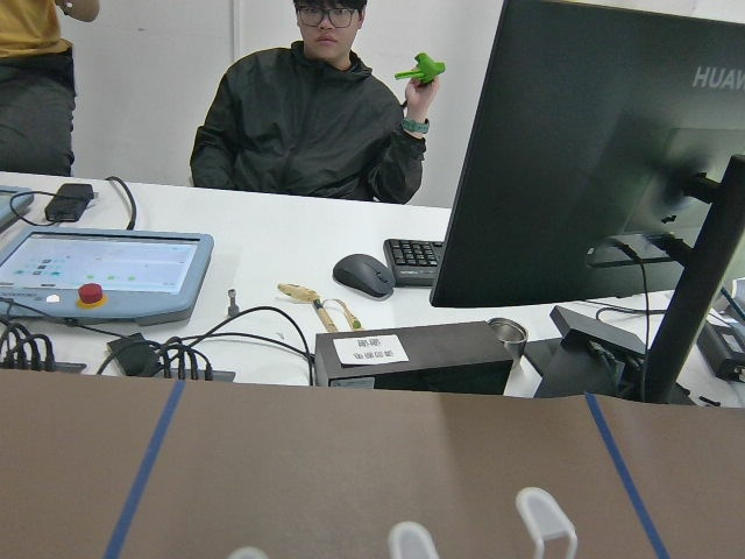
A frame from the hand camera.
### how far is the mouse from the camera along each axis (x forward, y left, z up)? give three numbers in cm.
(85.4, 2.0, 0.7)

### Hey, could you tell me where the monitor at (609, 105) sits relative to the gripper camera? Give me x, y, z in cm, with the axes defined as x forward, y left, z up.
(50.0, -21.9, 16.0)

